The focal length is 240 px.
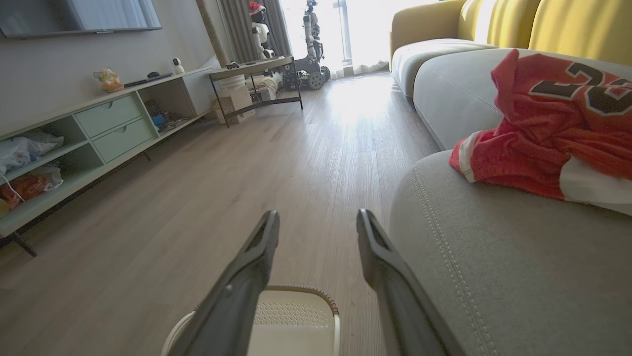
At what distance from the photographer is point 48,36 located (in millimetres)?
1433

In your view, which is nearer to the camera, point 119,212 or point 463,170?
point 463,170

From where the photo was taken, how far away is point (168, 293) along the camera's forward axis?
0.748 meters

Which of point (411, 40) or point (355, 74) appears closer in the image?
point (411, 40)

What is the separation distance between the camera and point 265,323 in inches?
19.79

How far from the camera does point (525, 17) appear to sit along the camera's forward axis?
135.3 centimetres

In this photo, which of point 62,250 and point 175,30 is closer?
point 62,250

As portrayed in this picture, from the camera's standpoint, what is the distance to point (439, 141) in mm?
1128

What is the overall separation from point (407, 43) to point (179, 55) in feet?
7.831

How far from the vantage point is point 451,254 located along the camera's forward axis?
28.3 cm

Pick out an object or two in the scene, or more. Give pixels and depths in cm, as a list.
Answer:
- basket (296, 312): 48.6 cm
- clothing (543, 133): 24.1 cm
- pale green low cabinet (97, 129): 139.7 cm

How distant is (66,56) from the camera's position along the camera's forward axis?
5.029 feet

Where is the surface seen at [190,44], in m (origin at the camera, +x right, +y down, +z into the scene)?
(-1.364, -1.467, 2.672)

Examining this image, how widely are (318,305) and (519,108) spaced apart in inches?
17.23

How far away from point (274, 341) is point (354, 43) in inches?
157.36

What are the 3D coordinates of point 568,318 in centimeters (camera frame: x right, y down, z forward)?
(20.5, 11.4, 18.9)

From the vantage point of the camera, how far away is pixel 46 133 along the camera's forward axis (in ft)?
4.150

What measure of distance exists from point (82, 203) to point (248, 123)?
1.386 meters
